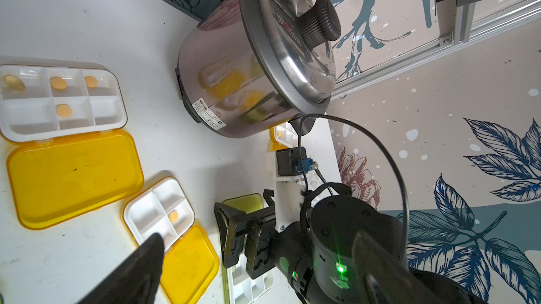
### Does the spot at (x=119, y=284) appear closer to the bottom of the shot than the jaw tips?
yes

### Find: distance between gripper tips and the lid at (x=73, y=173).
0.211 m

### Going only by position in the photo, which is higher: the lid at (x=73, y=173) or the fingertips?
the lid at (x=73, y=173)

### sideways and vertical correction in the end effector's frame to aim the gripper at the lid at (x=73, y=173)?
left by 0.181 m, then down by 0.044 m

